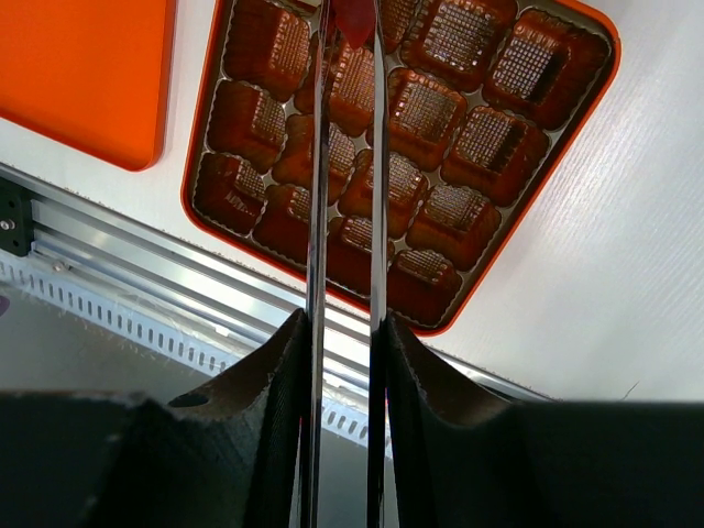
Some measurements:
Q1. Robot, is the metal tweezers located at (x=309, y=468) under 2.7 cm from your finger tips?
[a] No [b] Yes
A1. a

